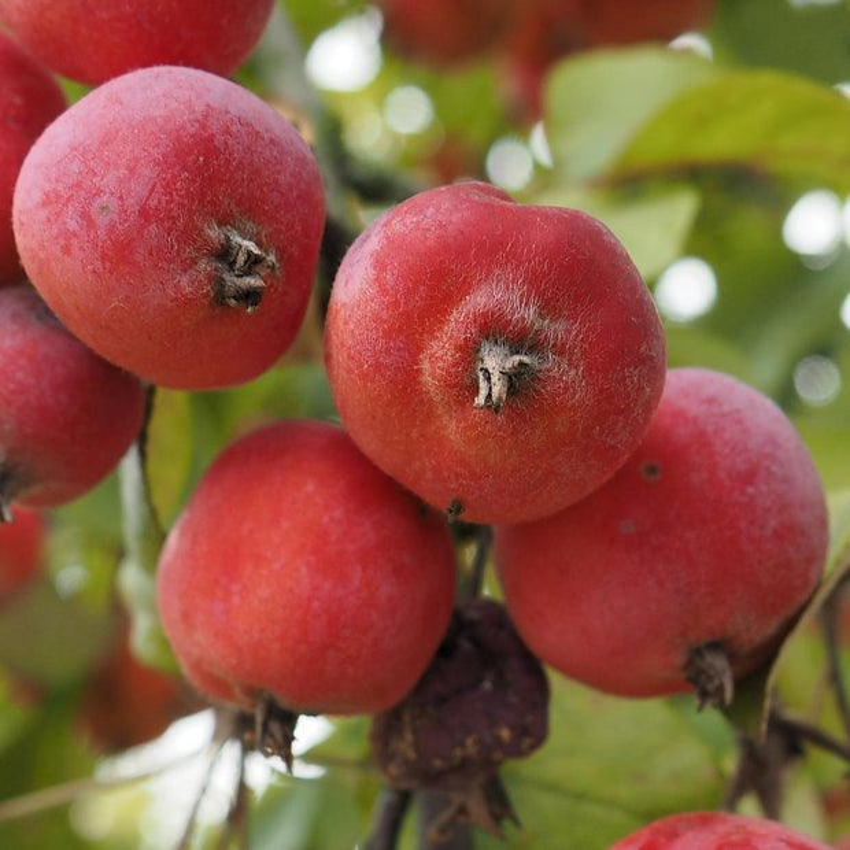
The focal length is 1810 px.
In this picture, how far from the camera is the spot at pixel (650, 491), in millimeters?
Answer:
211 millimeters
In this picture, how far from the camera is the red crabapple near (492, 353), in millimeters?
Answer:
178 millimeters
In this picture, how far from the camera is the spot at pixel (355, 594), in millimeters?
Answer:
204 millimeters
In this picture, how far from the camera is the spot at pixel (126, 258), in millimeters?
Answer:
183 millimeters
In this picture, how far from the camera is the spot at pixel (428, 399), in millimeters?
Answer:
184 millimeters
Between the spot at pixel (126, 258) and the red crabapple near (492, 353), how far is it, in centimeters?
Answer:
3.9 centimeters
